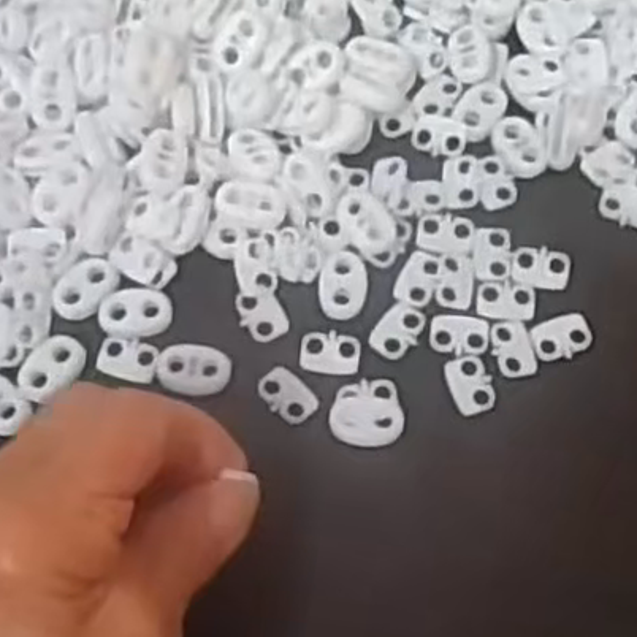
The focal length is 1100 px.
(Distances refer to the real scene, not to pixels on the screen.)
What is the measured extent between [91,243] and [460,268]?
0.386ft

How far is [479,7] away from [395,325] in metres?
0.116

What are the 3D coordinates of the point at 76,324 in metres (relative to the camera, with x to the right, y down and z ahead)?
(-0.076, 0.002, 0.350)

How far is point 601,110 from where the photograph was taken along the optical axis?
0.366 metres

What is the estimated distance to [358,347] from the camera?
13.56 inches

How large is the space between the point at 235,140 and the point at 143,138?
2.9cm

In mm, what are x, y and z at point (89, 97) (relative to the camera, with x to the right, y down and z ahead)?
(-74, -71, 363)

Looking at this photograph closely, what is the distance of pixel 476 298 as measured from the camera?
1.145ft

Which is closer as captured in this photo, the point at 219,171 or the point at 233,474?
the point at 233,474

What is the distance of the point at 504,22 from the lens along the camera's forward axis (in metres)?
0.378

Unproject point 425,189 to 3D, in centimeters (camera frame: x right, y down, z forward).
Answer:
(3.5, -4.2, 36.2)

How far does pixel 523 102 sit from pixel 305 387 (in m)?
0.122

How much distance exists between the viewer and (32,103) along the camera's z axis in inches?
14.38

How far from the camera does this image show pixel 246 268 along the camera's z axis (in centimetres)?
35.1

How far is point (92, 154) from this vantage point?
14.13 inches

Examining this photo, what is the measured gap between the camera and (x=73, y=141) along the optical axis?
1.201 ft

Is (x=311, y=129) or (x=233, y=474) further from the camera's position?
(x=311, y=129)

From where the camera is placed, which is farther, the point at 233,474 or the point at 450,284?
the point at 450,284

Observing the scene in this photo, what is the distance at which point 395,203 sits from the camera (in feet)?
1.177

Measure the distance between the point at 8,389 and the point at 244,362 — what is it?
0.237ft

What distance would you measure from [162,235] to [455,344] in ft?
0.322
